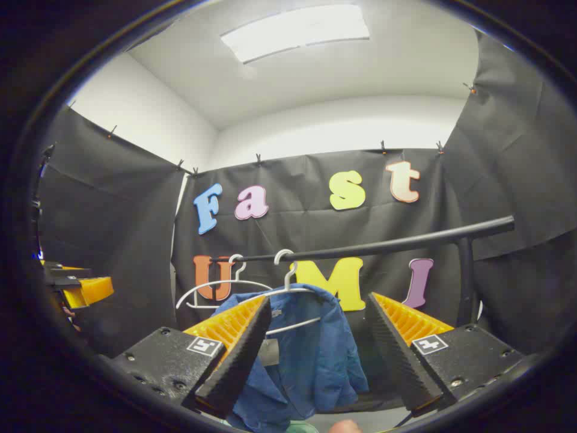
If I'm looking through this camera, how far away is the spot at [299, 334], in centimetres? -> Approximately 39.7 centimetres.
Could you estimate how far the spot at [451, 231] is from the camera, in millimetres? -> Approximately 161 millimetres.
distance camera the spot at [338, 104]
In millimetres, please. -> Approximately 1904 millimetres.
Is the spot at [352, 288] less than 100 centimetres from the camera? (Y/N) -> Y.
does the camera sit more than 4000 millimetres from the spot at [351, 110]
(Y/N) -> N.
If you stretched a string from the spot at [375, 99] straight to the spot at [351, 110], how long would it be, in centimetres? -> Approximately 43.5 centimetres.
